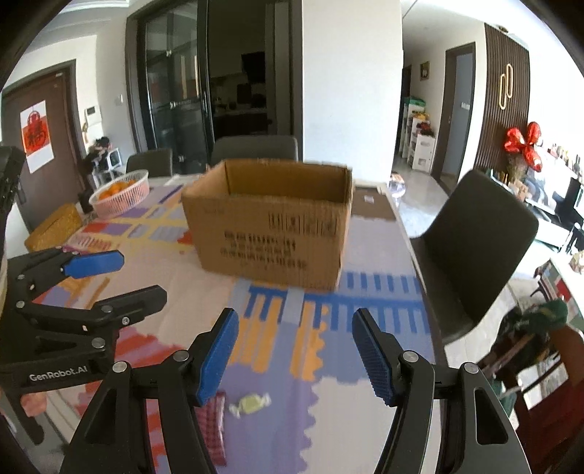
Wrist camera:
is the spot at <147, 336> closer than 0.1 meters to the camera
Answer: nope
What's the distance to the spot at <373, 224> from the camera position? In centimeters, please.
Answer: 48.8
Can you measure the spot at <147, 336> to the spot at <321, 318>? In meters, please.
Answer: 0.265
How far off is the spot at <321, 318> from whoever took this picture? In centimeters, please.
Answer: 30.3
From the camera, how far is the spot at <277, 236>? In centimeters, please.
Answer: 28.5
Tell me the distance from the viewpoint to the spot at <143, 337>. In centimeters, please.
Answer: 26.6
